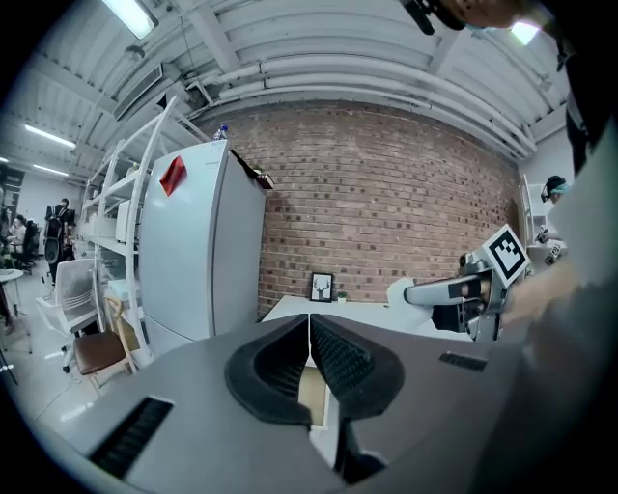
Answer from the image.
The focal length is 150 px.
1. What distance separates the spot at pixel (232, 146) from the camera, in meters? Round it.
Roughly 1.14 meters.
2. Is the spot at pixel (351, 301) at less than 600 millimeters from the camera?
no
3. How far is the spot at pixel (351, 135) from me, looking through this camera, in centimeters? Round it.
Estimated at 104 centimeters.
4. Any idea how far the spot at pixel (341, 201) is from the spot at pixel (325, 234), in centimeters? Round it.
About 28 centimeters apart.
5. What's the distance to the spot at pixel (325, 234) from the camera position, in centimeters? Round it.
It's roughly 104 centimeters from the lens.
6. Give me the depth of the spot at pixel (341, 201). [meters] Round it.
About 1.03 meters from the camera.
